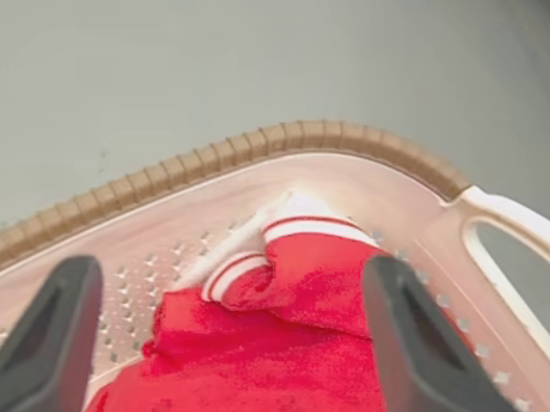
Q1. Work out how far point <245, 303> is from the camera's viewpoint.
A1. approx. 26 cm

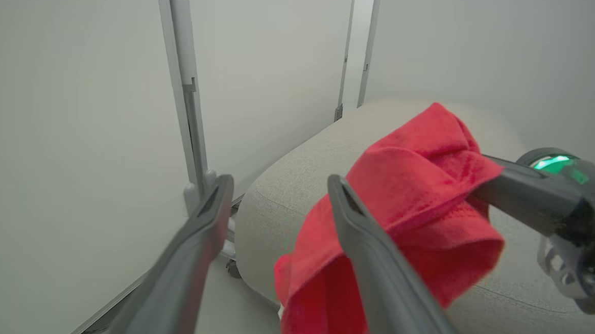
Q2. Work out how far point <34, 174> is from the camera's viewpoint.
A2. approx. 35 cm

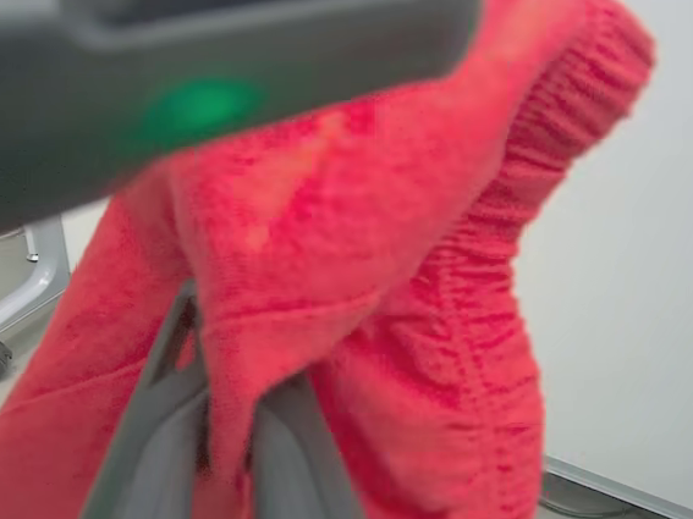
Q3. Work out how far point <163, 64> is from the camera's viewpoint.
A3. approx. 5 cm

